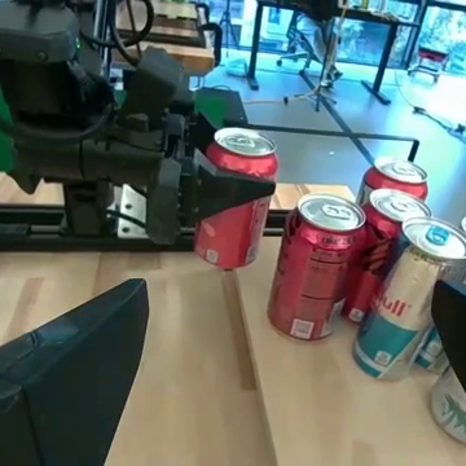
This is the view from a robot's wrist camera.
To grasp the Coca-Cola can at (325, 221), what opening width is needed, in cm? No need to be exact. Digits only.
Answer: 6
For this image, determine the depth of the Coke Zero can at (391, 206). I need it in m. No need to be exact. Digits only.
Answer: 0.35
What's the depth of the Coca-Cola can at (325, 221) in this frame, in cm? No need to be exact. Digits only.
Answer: 31
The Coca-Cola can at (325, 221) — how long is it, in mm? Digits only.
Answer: 125
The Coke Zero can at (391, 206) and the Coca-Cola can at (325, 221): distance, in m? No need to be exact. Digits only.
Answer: 0.07
